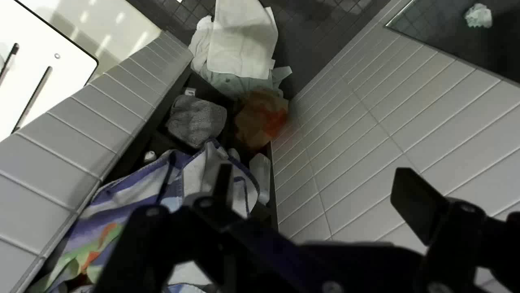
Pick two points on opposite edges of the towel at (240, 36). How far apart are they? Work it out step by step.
Physical span ~ 28.0 cm
Opposite edges: (212, 33), (276, 42)
Span in the image = sqrt((276 - 212)**2 + (42 - 33)**2) = 65 px
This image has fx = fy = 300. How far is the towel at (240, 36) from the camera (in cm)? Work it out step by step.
Depth = focal length * physical span / span in the image = 300 * 28.0 / 65 = 129.2 cm
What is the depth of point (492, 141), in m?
0.523
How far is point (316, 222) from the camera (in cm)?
78.7
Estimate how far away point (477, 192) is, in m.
0.493
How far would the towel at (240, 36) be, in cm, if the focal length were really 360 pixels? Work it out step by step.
Depth = focal length * physical span / span in the image = 360 * 28.0 / 65 = 155.1 cm
